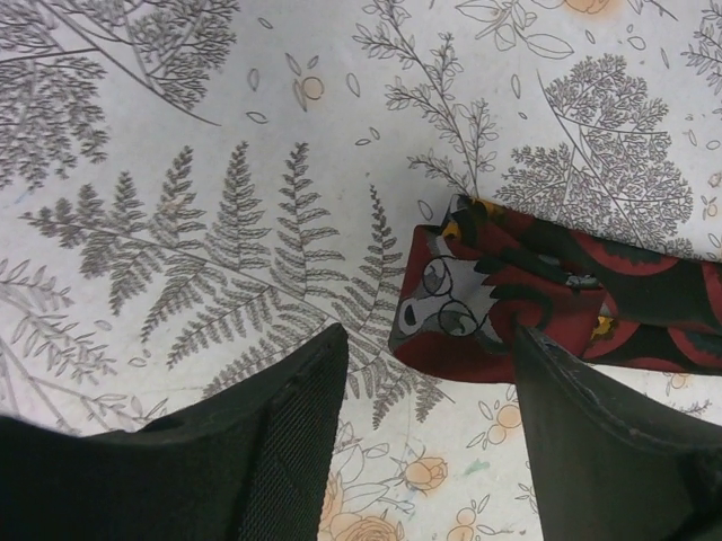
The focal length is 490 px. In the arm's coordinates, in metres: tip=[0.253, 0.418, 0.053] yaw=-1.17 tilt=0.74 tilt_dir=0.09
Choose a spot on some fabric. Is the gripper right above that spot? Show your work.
Fabric: at (642, 309)
Spot straight below the gripper: (427, 332)
Error right in the picture ≈ 0.102 m
Error up in the picture ≈ -0.007 m (as if seen from straight overhead; perspective puts the point's pixel above the landing spot)
Picture right, in the arm's axes = (cos(yaw), sin(yaw)) = (cos(-1.17), sin(-1.17)) = (0.390, -0.921)
Picture up, in the arm's axes = (-sin(yaw), cos(yaw)) = (0.921, 0.390)
Move = error right × picture right + error up × picture up = 0.102 × (0.390, -0.921) + (-0.007) × (0.921, 0.390) = (0.033, -0.097) m
New position = tip + move = (0.253, 0.418) + (0.033, -0.097) = (0.286, 0.321) m
Length of the move = √(0.033² + (-0.097)²) = 0.102 m
Lined up (within 0.02 m)? 0.102 ≥ 0.02, so no
